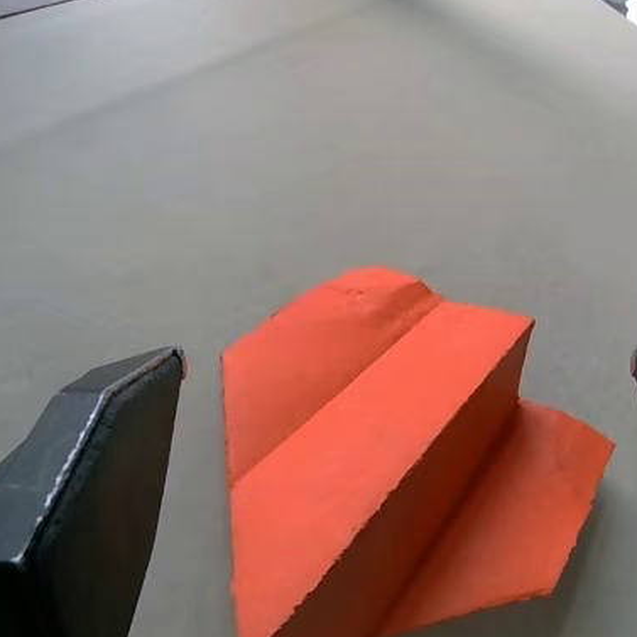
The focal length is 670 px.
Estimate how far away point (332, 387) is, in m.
0.19
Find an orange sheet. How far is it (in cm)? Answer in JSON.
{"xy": [406, 497], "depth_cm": 16.2}
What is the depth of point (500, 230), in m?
0.29
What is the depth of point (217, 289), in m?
0.20
